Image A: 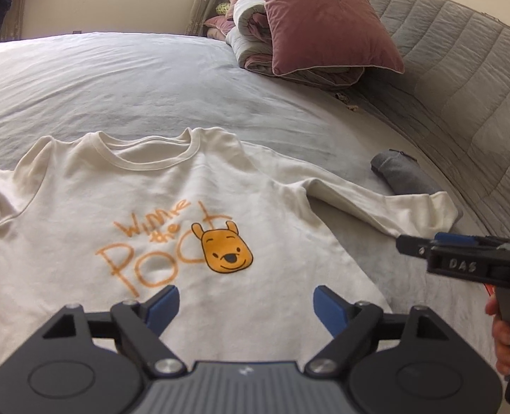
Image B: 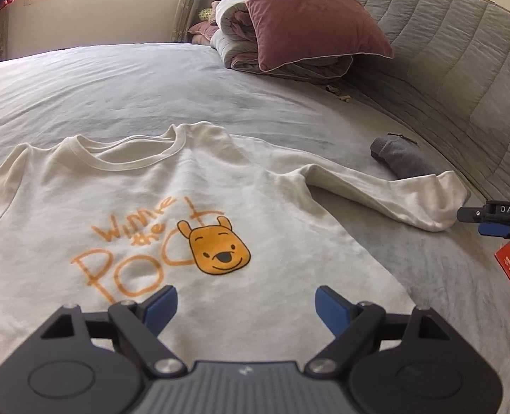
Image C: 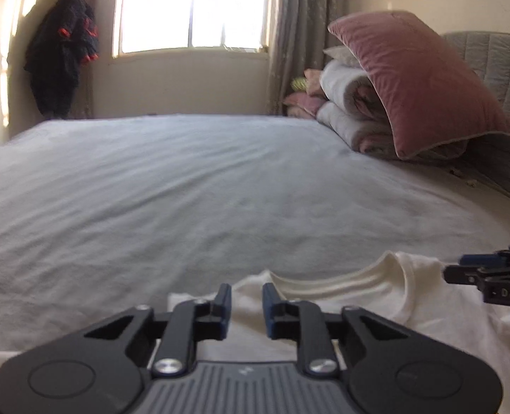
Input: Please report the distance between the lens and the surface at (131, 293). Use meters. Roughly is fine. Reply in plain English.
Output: Roughly 0.20 m.
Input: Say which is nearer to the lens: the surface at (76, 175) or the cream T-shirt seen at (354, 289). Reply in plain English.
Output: The closer one is the cream T-shirt seen at (354, 289).
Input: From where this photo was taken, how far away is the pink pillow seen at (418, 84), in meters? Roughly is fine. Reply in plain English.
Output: Roughly 0.56 m from the viewpoint.
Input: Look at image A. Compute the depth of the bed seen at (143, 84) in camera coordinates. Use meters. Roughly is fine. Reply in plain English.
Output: Depth: 0.50 m.
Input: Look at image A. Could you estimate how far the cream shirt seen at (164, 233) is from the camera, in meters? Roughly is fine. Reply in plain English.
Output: I'd say 0.23 m.
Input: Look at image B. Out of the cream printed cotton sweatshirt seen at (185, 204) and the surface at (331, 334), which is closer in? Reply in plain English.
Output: The surface at (331, 334), by the look of it.
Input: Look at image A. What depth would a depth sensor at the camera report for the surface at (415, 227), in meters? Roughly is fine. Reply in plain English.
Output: 0.39 m from the camera.
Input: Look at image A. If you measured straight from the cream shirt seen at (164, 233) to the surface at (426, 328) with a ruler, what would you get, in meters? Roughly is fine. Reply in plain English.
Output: Around 0.22 m, point to point.
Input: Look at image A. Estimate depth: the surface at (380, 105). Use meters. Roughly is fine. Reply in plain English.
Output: Depth: 0.89 m.
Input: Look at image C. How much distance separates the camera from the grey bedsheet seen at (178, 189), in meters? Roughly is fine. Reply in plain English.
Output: 0.41 m or so.
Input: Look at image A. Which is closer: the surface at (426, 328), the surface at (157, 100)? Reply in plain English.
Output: Should be the surface at (426, 328).
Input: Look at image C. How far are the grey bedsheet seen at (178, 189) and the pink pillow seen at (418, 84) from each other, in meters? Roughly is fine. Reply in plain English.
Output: About 0.67 m, straight-line.
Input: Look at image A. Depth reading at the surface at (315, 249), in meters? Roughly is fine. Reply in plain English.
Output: 0.28 m or so.
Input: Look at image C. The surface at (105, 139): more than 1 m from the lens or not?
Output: No
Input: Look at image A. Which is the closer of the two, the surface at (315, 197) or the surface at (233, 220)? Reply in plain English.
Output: The surface at (233, 220) is the nearer one.
